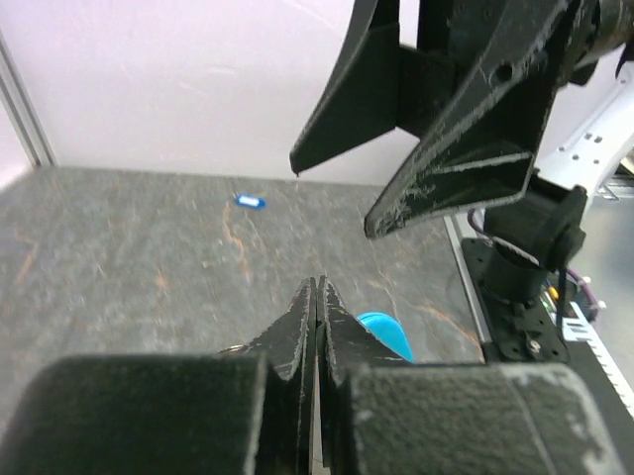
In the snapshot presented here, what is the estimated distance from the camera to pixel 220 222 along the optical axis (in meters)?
0.568

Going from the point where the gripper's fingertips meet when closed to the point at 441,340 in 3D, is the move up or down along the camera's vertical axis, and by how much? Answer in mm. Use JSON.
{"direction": "down", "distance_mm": 90}

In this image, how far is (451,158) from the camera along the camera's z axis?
164 mm

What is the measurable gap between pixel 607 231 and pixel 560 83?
0.548 m

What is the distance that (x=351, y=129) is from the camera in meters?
0.222

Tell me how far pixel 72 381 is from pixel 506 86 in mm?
160

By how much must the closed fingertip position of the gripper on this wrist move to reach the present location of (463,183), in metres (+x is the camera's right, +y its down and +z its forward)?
(0.066, -0.044, 0.030)

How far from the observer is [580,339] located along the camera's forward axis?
41.3 cm

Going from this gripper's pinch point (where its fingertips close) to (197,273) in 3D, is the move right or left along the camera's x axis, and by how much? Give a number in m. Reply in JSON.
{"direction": "left", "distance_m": 0.152}

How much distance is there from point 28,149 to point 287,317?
813 mm

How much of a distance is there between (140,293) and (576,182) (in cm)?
47.4

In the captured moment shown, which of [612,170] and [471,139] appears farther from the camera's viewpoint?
[612,170]

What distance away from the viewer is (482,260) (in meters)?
0.503

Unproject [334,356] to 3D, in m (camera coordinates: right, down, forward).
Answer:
(0.002, 0.024, 0.079)

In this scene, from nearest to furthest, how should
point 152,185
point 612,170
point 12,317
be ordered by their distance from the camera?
point 612,170
point 12,317
point 152,185

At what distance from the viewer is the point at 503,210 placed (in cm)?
38.2

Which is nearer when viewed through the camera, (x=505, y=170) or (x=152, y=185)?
(x=505, y=170)

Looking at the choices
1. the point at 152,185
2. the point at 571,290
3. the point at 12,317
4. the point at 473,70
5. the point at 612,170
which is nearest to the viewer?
the point at 473,70

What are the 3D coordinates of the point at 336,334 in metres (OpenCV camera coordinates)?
(0.003, 0.023, 0.092)

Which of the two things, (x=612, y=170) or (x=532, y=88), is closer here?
(x=532, y=88)

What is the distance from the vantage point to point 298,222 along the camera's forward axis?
575 mm

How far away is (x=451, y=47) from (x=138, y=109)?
0.623 m

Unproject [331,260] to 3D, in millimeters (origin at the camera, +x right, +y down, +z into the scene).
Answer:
(11, 29, 506)

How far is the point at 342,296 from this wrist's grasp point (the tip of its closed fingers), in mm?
313

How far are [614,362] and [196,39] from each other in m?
0.689

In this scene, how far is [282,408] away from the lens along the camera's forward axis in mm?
47

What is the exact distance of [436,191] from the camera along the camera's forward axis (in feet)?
0.563
